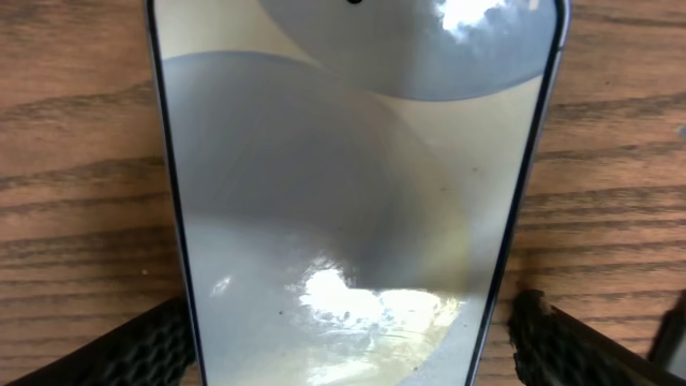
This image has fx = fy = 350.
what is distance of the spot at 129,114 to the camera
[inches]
3.0 inches.

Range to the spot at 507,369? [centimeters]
10.4 centimeters.

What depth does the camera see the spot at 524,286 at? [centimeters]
9.3 centimeters.

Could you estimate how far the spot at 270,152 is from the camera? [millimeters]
73 millimeters.

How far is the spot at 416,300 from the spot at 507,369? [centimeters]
4.4 centimeters.

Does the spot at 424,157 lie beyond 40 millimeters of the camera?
Yes.

